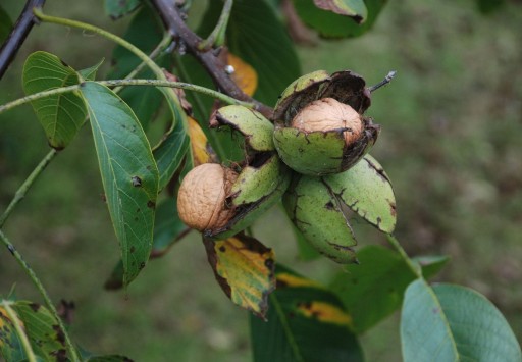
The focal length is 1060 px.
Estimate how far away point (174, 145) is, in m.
0.525
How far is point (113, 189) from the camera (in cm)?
47.3
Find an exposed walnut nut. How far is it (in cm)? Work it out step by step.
Location: (329, 118)
Edge pixels: (297, 114), (363, 124)
Apparent size = sqrt((363 - 297)^2 + (124 - 114)^2) = 67 px
Physical size ≈ 3.0 cm
Distance = focal length * physical size / apparent size = 1060 * 3.0 / 67 = 47.5 cm
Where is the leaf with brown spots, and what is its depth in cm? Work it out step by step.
Location: (243, 270)
Edge pixels: (223, 240), (266, 310)
Apparent size = sqrt((266 - 223)^2 + (310 - 240)^2) = 82 px
Physical size ≈ 4.1 cm
Distance = focal length * physical size / apparent size = 1060 * 4.1 / 82 = 53.0 cm
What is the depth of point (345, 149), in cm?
46.7
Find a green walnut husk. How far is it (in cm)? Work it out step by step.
Location: (241, 178)
Edge pixels: (218, 238), (262, 115)
Apparent size = sqrt((262 - 218)^2 + (238 - 115)^2) = 131 px
Physical size ≈ 6.0 cm
Distance = focal length * physical size / apparent size = 1060 * 6.0 / 131 = 48.5 cm
